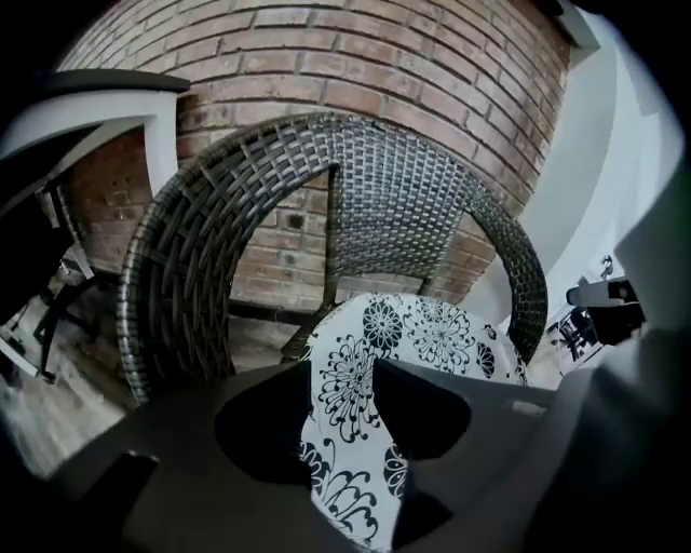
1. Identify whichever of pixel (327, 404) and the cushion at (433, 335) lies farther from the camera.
the cushion at (433, 335)
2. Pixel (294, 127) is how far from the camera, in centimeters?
13.4 cm
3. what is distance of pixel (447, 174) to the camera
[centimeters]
24.8 cm
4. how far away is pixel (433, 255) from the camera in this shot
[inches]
12.4 in
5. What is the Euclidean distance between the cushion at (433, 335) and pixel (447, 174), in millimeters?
304 mm
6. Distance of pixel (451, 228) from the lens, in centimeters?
29.0 cm
